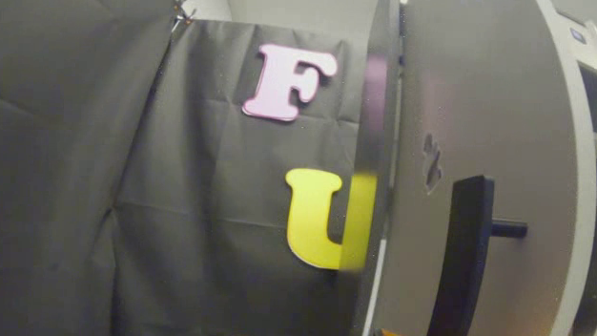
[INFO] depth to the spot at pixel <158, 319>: 77.2 cm
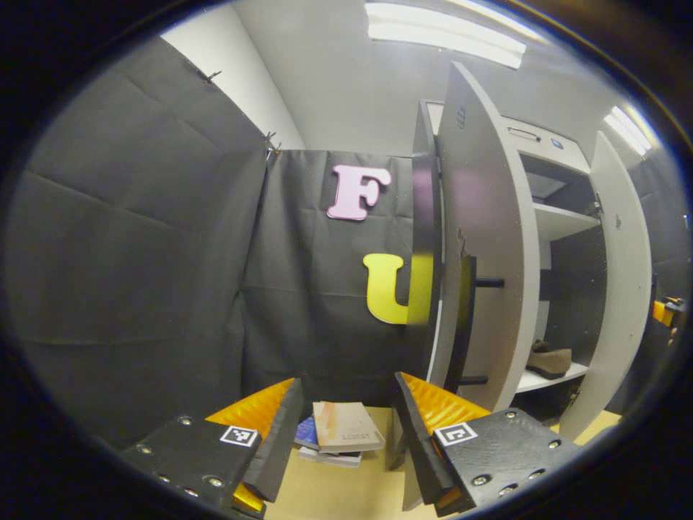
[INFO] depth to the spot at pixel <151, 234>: 48.6 cm
